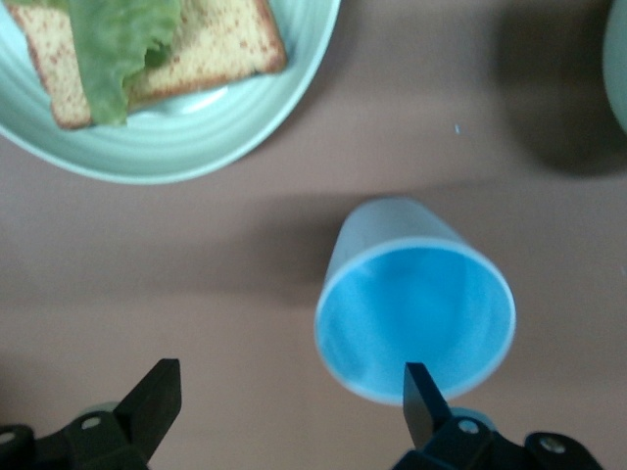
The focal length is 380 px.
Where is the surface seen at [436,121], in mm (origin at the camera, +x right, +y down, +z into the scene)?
(61, -60, 194)

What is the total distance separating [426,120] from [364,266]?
0.089 metres

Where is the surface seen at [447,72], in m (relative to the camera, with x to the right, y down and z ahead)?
(0.064, -0.081, 0.184)

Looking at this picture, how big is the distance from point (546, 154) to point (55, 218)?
28.2cm

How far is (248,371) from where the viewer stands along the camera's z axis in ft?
0.889

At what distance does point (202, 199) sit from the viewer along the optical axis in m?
0.218

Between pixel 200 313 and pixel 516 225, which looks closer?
pixel 516 225

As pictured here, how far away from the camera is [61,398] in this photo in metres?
0.293

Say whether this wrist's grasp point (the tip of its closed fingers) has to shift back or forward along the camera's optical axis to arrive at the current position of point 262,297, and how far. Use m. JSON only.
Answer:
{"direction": "forward", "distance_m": 0.080}

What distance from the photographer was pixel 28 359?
10.95 inches

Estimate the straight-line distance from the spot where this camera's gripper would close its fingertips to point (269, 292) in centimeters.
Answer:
8.5

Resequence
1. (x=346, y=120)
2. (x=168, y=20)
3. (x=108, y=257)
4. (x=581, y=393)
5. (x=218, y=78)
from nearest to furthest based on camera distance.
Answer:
1. (x=168, y=20)
2. (x=218, y=78)
3. (x=346, y=120)
4. (x=108, y=257)
5. (x=581, y=393)

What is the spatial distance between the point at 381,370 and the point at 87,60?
0.598 ft

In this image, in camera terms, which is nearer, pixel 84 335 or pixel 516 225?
pixel 516 225

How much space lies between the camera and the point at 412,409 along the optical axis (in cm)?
13.5

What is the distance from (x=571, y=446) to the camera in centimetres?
9.4

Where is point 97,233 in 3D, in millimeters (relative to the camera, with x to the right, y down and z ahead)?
(-134, -3, 231)

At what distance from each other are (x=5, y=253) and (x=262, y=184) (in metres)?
0.175

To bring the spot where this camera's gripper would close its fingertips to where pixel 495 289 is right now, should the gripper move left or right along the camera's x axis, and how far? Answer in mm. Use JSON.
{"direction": "right", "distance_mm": 86}

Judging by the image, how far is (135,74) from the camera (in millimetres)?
161

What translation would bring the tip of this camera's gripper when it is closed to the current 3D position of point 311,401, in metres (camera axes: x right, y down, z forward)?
(0.006, 0.058, 0.116)

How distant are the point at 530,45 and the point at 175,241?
0.215 m

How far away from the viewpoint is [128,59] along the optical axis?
0.500 ft

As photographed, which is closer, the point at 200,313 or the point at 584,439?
the point at 200,313

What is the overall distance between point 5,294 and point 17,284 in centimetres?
1.3

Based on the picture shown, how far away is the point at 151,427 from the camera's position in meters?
0.125

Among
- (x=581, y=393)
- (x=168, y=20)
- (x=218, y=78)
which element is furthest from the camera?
(x=581, y=393)
